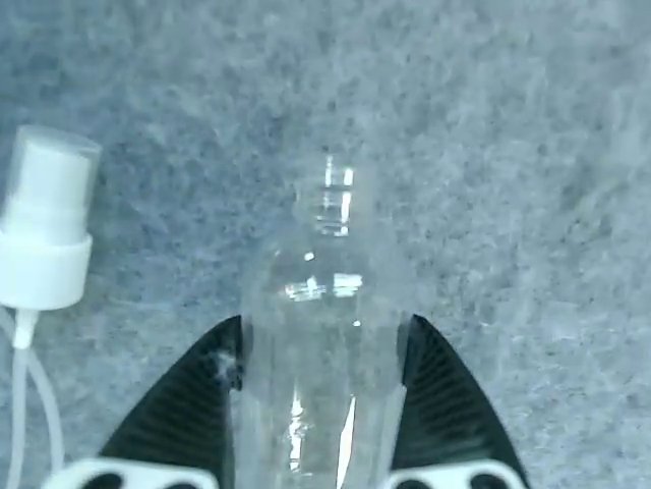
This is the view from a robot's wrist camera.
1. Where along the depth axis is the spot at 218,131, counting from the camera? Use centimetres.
11.9 cm, roughly.
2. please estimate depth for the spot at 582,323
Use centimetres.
I'd estimate 13.8 cm.
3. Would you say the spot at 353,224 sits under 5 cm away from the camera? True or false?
false
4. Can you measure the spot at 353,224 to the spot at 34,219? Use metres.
Best guess: 0.076 m.
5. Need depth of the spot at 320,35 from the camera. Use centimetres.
I'd say 11.2 cm.
